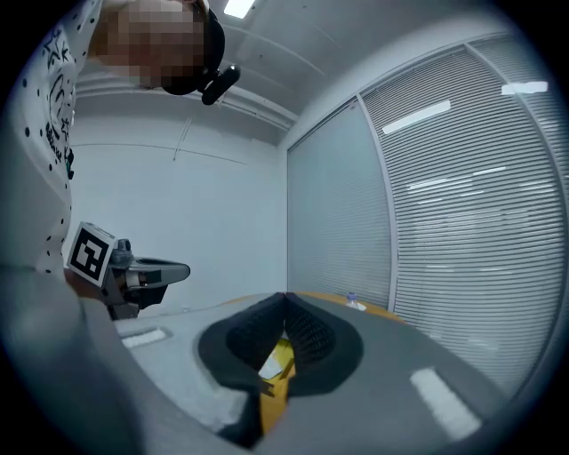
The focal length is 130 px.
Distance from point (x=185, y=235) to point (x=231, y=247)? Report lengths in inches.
It comes to 20 in.
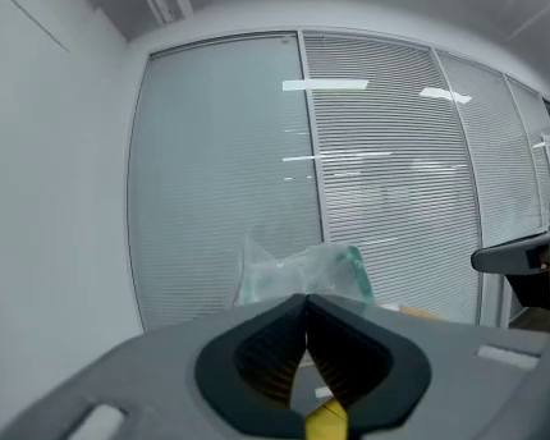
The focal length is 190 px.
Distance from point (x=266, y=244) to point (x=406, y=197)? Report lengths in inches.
It comes to 32 in.
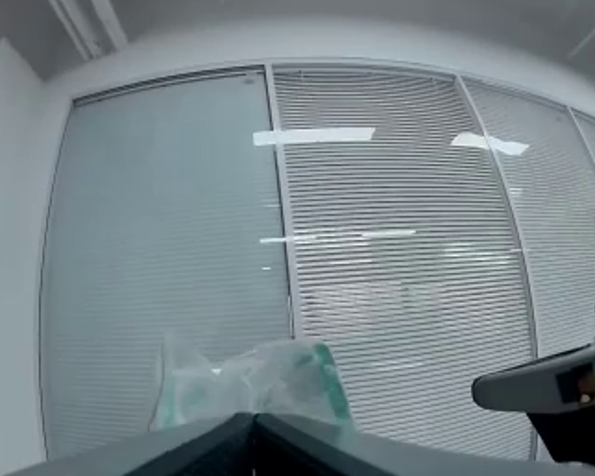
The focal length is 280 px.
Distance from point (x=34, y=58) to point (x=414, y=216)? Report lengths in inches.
It comes to 91 in.
